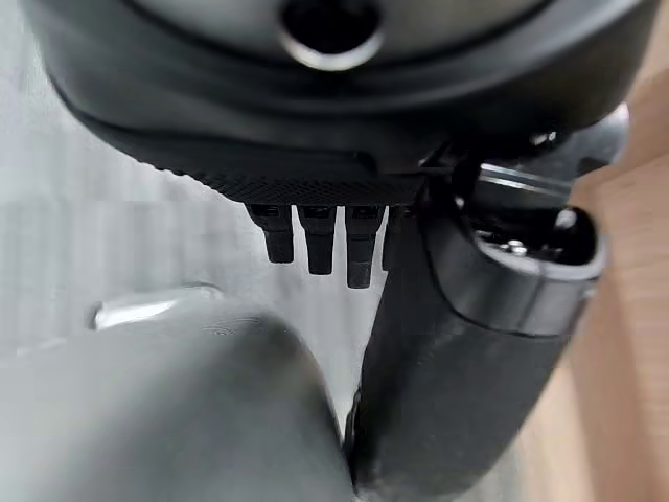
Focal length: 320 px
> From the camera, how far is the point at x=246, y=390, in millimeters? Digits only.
93
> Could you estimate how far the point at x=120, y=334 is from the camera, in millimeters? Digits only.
105
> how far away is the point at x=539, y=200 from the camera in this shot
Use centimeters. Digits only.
5.5
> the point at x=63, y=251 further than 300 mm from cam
Yes
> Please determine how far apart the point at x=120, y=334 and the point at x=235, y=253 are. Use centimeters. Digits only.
51.8
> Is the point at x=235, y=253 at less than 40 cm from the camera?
No
